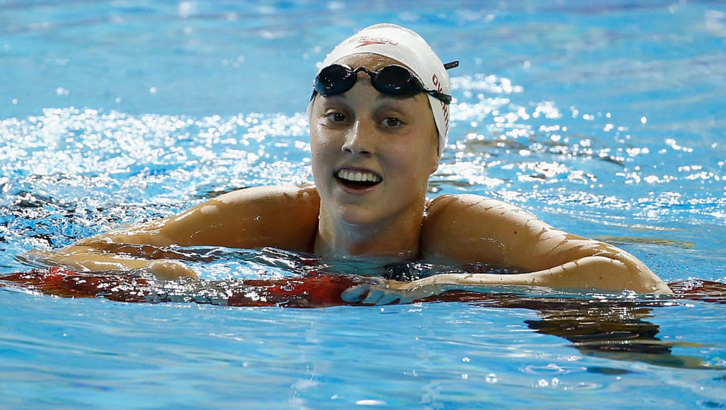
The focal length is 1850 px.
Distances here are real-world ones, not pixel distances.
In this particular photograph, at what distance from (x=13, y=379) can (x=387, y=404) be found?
99 centimetres

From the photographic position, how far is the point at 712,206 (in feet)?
34.7

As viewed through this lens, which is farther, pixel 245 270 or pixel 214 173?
pixel 214 173

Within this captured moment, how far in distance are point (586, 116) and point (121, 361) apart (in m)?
10.3

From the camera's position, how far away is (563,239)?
6496 millimetres

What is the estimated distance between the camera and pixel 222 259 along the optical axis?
730cm

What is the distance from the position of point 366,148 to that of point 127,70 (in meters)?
11.9

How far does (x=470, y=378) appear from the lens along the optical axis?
498cm

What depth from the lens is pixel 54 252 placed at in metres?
7.14

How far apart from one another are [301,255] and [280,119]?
7.40 m

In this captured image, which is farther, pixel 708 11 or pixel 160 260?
pixel 708 11

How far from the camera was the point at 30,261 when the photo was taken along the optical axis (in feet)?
23.3

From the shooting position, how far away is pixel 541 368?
16.6 feet

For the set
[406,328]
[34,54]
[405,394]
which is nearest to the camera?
[405,394]

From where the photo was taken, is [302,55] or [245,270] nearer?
[245,270]

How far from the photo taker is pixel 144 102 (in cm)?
1584

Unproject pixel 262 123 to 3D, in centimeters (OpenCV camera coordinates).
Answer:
(-80, -65, 1466)

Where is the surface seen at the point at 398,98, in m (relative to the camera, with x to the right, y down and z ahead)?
(0.13, -0.39, 6.73)

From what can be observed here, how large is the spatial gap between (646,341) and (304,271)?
1.94 meters

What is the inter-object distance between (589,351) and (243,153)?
310 inches

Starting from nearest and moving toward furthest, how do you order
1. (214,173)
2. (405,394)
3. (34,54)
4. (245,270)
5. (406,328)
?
1. (405,394)
2. (406,328)
3. (245,270)
4. (214,173)
5. (34,54)

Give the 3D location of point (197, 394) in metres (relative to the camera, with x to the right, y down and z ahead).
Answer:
(-0.42, 0.48, 4.70)

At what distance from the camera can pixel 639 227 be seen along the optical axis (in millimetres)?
9742
